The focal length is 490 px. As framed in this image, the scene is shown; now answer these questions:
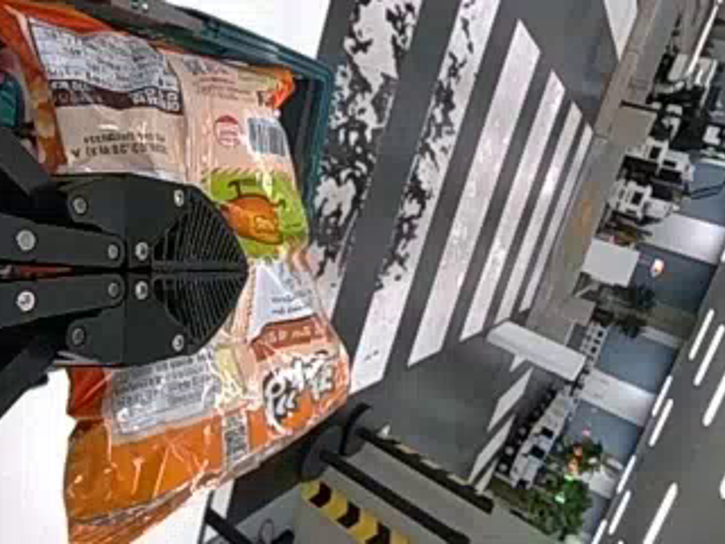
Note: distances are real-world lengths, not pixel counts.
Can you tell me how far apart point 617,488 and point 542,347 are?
9.67m

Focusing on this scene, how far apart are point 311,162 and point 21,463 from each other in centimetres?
36.9

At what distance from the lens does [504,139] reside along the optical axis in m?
3.23

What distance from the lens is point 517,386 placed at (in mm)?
7499

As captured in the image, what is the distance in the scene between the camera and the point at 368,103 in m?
1.91

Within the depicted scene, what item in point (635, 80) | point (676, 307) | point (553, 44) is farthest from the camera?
point (676, 307)

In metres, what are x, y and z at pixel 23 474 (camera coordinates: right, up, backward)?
(-0.301, -0.181, -0.454)

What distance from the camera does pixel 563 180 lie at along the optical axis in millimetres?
5100

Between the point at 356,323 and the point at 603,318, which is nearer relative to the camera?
the point at 356,323

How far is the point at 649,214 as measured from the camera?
325.28 inches

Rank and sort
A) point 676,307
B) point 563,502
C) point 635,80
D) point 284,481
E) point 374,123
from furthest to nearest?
point 676,307
point 563,502
point 635,80
point 284,481
point 374,123

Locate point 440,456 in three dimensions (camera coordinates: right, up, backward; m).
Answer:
(0.805, -1.895, -4.994)

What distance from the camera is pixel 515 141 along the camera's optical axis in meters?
3.44

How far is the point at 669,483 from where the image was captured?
7450mm

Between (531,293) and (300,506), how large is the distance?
406.9 centimetres

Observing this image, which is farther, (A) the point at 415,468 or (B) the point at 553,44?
(B) the point at 553,44

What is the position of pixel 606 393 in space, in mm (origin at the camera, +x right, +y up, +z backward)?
(6730, -3357, -13152)

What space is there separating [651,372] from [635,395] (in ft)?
2.45

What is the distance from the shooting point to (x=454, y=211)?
2.98 m

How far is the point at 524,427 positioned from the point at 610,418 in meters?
5.12

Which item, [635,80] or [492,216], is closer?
[492,216]

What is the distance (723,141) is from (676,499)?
16.535 ft

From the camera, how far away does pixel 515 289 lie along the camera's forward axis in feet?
16.62
